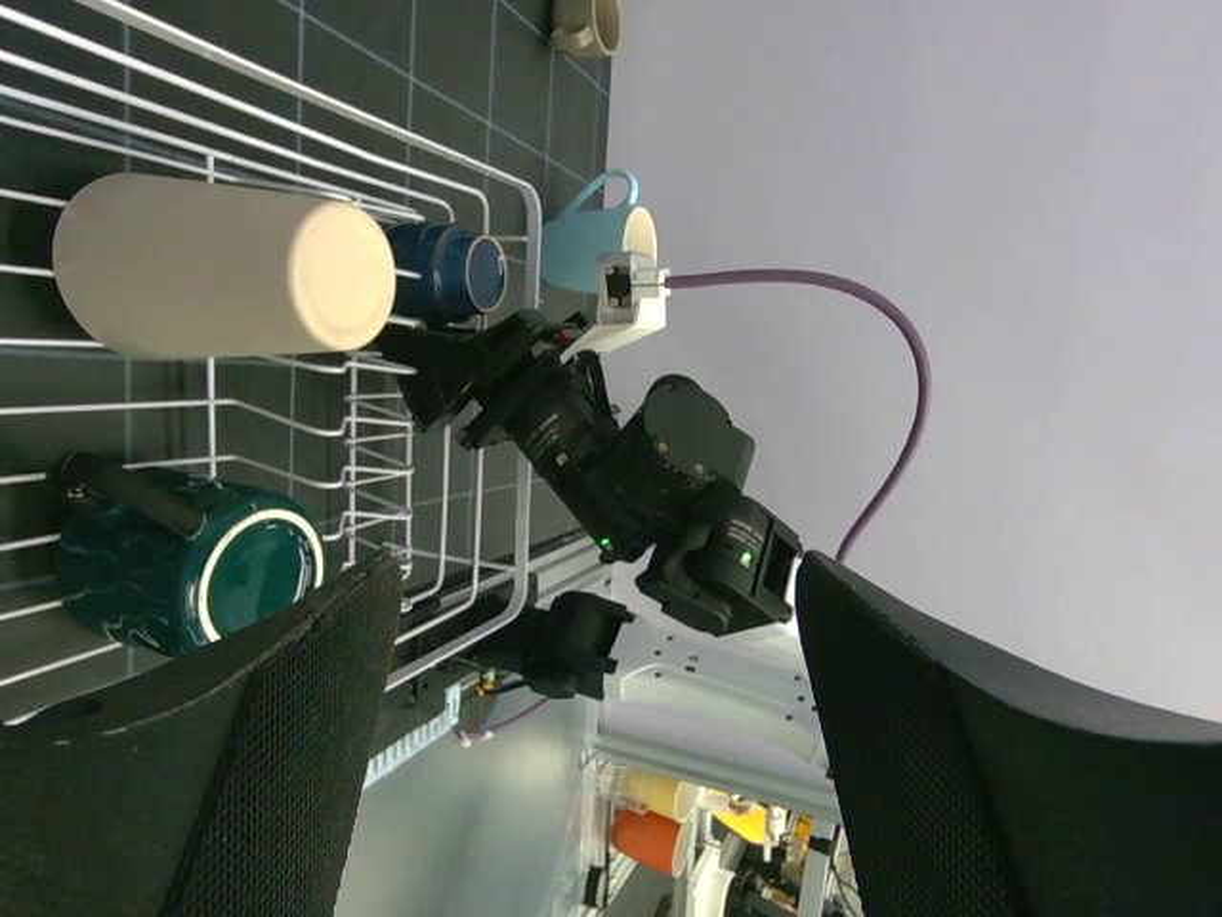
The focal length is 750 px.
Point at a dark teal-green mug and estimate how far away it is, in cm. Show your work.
Location: (172, 558)
Edge pixels: (162, 651), (197, 477)
Size in pixels = √((197 − 162)² + (651 − 477)²) = 177 px
True size ≈ 8.0 cm
Distance = focal length × true size ÷ size in pixels = 750 × 8.0 ÷ 177 = 33.9 cm
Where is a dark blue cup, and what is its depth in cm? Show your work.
Location: (461, 262)
Edge pixels: (446, 224), (446, 321)
Size in pixels = 321 − 224 = 97 px
True size ≈ 6.2 cm
Distance = focal length × true size ÷ size in pixels = 750 × 6.2 ÷ 97 = 47.9 cm
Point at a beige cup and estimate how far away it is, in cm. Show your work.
Location: (176, 268)
Edge pixels: (52, 255), (393, 297)
Size in pixels = √((393 − 52)² + (297 − 255)²) = 344 px
True size ≈ 14.9 cm
Distance = focal length × true size ÷ size in pixels = 750 × 14.9 ÷ 344 = 32.5 cm
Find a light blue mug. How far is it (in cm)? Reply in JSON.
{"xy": [579, 237], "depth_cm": 71.3}
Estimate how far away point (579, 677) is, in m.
0.63
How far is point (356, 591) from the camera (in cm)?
11.8
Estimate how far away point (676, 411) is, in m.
0.39
